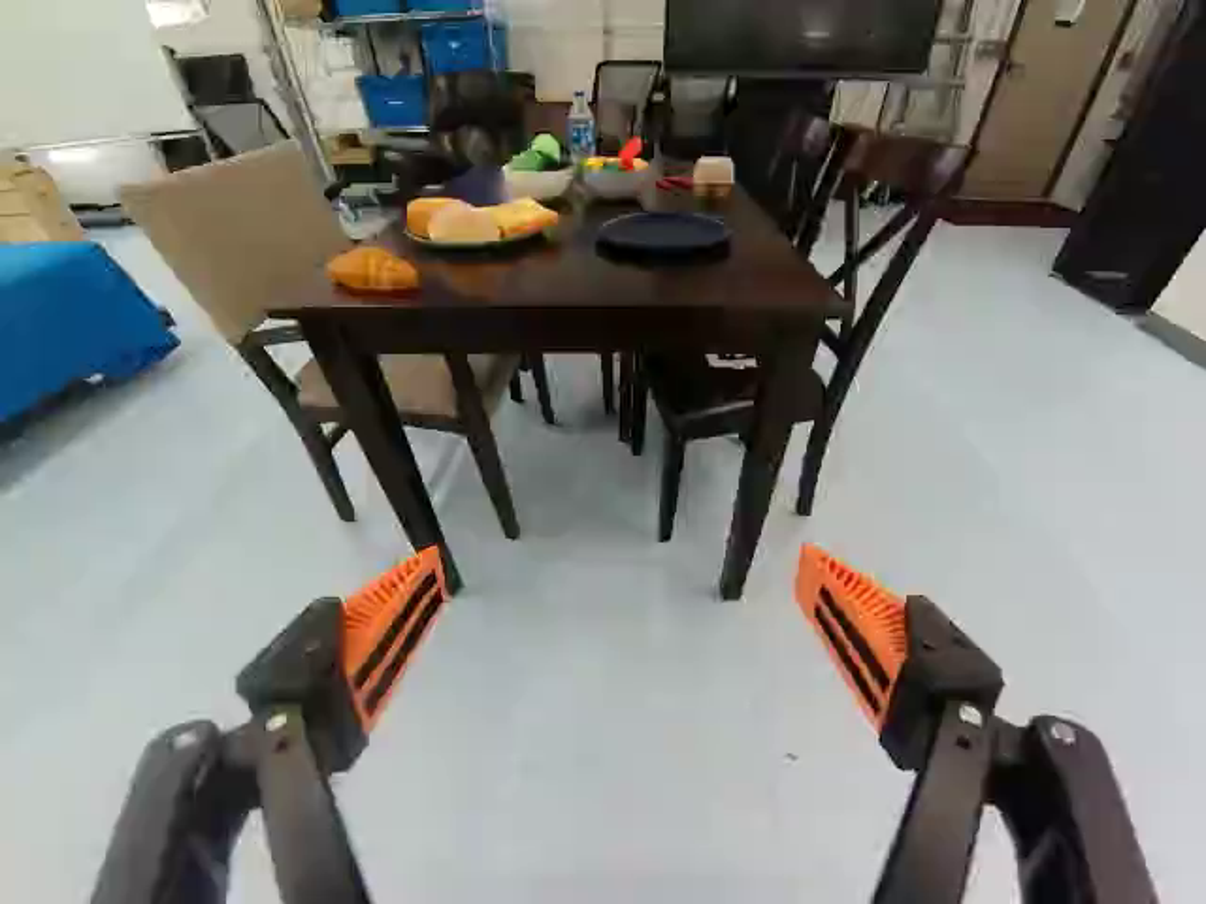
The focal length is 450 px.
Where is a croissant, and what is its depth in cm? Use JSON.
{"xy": [374, 270], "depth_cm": 62.2}
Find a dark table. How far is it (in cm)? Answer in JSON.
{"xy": [564, 281], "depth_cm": 66.6}
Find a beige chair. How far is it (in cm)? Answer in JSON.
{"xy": [247, 236], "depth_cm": 85.9}
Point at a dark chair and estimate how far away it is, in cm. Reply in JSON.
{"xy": [911, 168], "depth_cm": 78.1}
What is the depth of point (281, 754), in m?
0.10
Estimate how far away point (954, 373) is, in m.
1.86
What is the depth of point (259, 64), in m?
3.46
